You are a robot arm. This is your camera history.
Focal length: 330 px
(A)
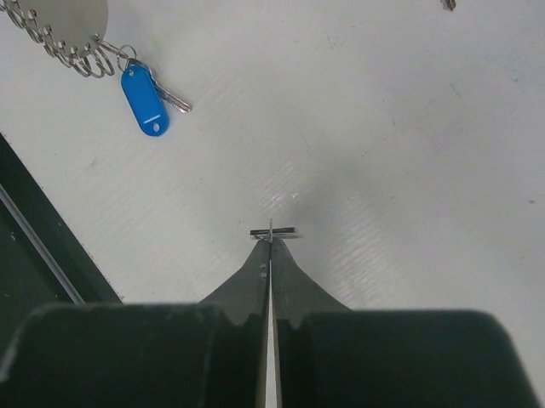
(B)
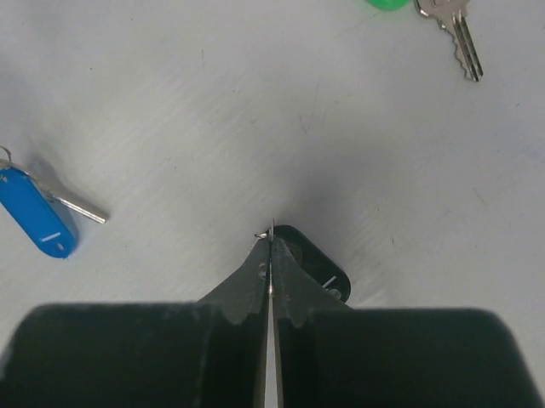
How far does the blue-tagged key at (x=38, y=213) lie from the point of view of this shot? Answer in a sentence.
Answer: The camera sees the blue-tagged key at (x=38, y=213) at a depth of 15.1 cm.
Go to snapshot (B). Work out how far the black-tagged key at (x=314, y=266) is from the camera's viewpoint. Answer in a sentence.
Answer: In camera coordinates, the black-tagged key at (x=314, y=266) has a depth of 15.4 cm.
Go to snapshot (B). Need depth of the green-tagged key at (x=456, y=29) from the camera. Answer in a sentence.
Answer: The green-tagged key at (x=456, y=29) is at a depth of 14.5 cm.
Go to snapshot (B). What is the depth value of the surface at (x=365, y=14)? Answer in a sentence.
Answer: From the lens, the surface at (x=365, y=14) is about 14.9 cm away.
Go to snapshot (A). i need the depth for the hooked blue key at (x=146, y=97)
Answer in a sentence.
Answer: The camera sees the hooked blue key at (x=146, y=97) at a depth of 21.9 cm.
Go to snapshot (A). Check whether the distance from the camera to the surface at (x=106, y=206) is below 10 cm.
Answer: No
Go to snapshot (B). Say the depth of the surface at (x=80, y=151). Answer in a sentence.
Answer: The surface at (x=80, y=151) has a depth from the camera of 16.3 cm.
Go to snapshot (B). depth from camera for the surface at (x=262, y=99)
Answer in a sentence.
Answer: Measured from the camera, the surface at (x=262, y=99) is 15.5 cm away.
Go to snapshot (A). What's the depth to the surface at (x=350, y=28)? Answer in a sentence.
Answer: The surface at (x=350, y=28) sits 22.0 cm from the camera.
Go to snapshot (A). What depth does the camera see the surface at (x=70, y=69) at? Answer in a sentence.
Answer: In camera coordinates, the surface at (x=70, y=69) has a depth of 24.2 cm.
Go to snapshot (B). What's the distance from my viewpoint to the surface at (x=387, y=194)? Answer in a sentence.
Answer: The z-distance from the camera to the surface at (x=387, y=194) is 15.3 cm.
